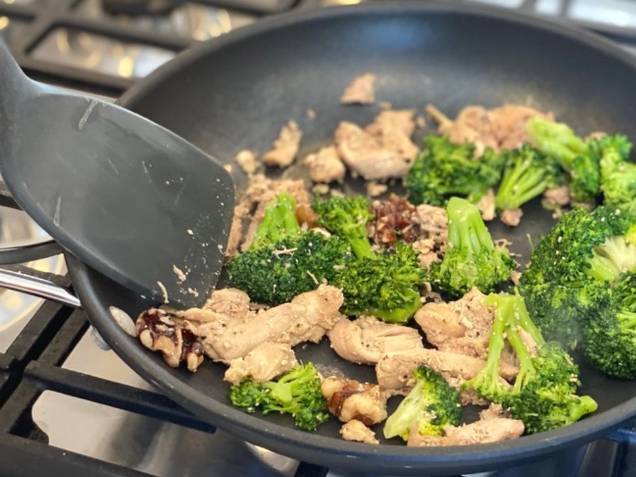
**Say the depth of the green broccoli at <534, 374>. Measure in cm.**
Roughly 43.8 centimetres

**Say the depth of the cooked chicken piece at <273, 324>. Measure in cm.**
Roughly 45.8 centimetres

**how far between the cooked chicken piece at <273, 324> and the green broccoli at <534, 374>
Measure in cm.**
Roughly 10.2 centimetres

**With the gripper opened to 2 centimetres, will the green broccoli at <534, 374> fit between the fingers?**
No

